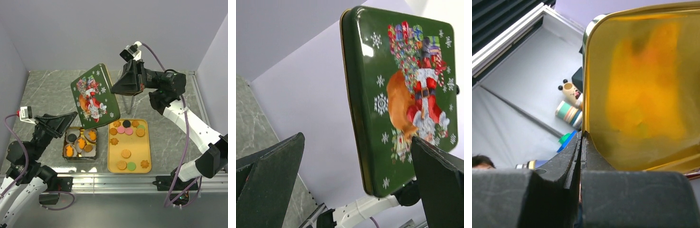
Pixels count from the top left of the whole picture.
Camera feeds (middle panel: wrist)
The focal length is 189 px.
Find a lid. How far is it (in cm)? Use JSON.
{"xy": [403, 96], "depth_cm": 18.7}
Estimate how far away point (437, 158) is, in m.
0.097
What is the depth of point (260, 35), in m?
0.755
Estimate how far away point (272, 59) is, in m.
0.919
